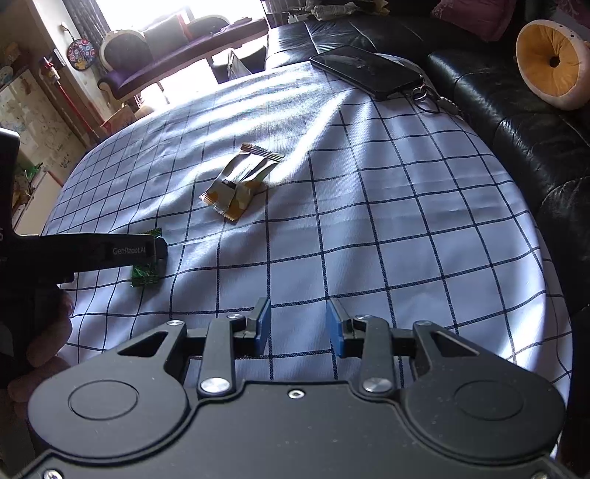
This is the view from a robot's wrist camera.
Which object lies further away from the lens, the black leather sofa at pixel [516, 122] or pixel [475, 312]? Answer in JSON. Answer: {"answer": "black leather sofa at pixel [516, 122]"}
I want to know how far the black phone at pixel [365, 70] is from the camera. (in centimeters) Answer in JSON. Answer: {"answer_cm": 30.4}
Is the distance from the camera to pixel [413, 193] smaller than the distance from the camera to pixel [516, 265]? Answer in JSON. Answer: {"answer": false}
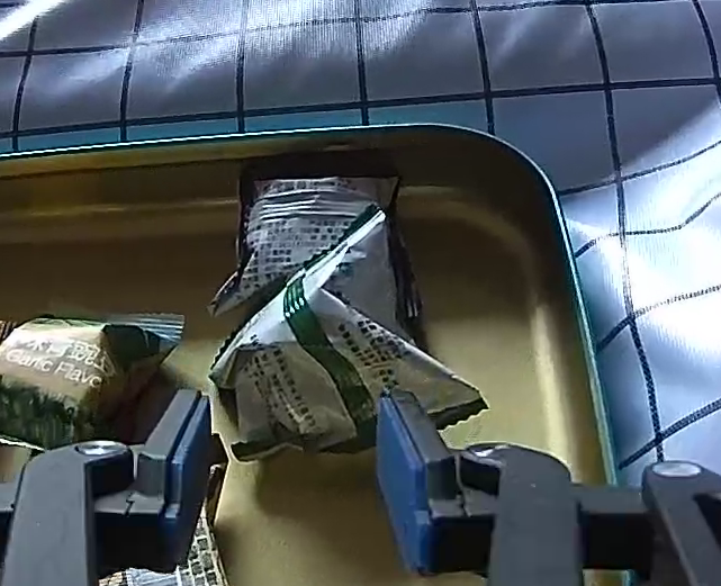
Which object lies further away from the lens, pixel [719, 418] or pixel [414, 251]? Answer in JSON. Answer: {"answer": "pixel [414, 251]"}
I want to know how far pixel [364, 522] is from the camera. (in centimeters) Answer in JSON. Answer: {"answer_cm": 21.1}
